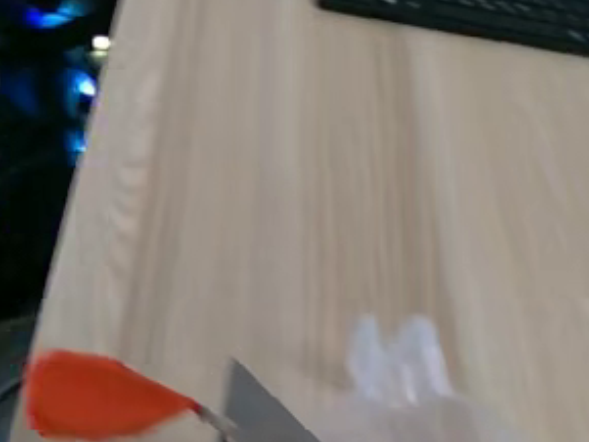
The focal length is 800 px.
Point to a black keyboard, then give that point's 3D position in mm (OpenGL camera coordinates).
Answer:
(555, 3), at (211, 176, -618)

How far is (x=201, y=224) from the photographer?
437 mm

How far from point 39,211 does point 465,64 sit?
76.1 centimetres

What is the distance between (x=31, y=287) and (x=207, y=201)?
2.687 ft

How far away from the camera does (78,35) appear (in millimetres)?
943

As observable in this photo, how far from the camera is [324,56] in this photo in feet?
1.800

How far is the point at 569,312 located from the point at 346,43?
0.245 meters

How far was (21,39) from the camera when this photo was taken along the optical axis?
0.898 metres

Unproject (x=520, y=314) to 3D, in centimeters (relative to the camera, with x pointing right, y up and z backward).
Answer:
(12.2, -5.0, -42.8)

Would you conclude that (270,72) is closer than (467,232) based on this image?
No

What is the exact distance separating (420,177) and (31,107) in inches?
32.10

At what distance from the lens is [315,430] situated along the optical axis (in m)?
0.370

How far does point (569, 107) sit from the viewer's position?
1.818ft

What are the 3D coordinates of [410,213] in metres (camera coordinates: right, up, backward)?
(0.067, 0.005, -0.465)

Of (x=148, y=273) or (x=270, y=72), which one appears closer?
(x=148, y=273)

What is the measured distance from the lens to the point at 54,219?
46.67 inches

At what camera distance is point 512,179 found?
496mm

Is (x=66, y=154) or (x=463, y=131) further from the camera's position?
(x=66, y=154)
